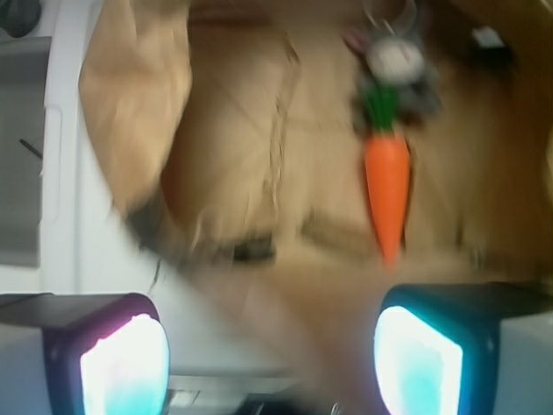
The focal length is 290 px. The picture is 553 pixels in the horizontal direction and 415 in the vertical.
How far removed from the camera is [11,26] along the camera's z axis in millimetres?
208

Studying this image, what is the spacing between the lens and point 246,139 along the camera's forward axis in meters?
0.201

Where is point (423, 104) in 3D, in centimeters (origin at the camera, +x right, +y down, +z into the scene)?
(9.5, -6.7, 18.7)

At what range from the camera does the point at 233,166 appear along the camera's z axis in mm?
200

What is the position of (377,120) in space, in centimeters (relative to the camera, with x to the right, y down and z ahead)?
(6.6, -5.7, 19.3)

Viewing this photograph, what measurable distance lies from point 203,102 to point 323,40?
0.097 m

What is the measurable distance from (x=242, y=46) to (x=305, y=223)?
0.131 m

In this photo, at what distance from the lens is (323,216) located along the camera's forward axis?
8.20 inches

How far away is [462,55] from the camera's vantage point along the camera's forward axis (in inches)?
8.07

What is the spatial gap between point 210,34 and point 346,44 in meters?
0.097

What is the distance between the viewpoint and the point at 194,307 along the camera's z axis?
0.710ft

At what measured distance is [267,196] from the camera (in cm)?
20.4

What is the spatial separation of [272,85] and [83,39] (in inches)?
6.12

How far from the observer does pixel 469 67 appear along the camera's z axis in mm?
206

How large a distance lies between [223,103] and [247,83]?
22 mm

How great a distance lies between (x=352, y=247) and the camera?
0.209m

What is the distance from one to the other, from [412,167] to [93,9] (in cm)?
27.6

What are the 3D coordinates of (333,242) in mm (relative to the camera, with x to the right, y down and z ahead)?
(40, 25, 208)
